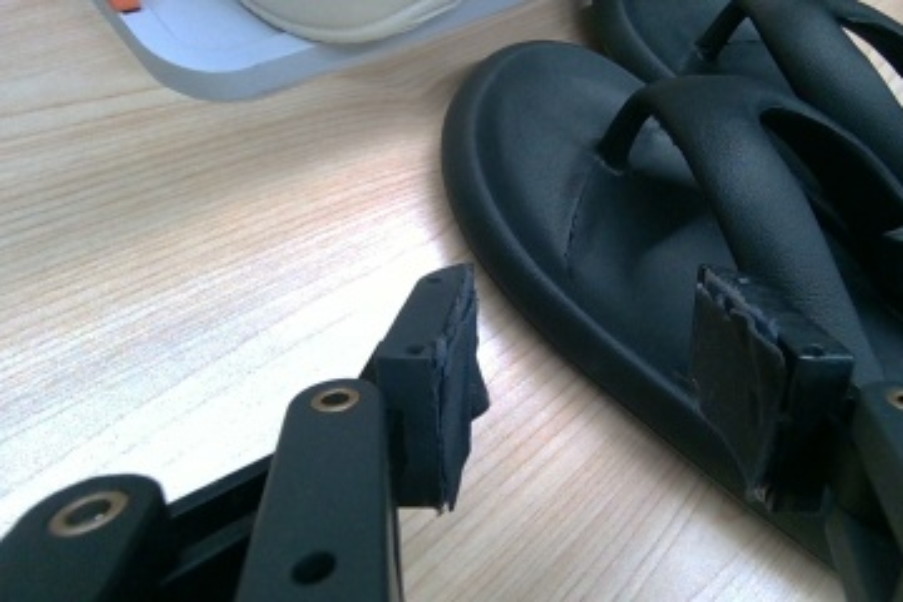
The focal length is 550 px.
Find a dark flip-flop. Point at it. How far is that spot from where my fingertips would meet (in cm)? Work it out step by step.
Where the fingertips would meet: pixel (581, 332), depth ~ 11.2 cm
Dark flip-flop: pixel (615, 191), depth ~ 19.5 cm
Forward = object depth - fingertip depth = 19.5 - 11.2 = 8.3 cm
Right of the fingertips ~ 2.0 cm
Down from the fingertips ~ -4.5 cm
Distance = sqrt(forward**2 + right**2 + down**2) = sqrt(8.3**2 + 2.0**2 + (-4.5)**2) = 9.7 cm
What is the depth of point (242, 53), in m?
0.169
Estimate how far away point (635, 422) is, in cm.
17.2
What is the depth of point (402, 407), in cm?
7.5
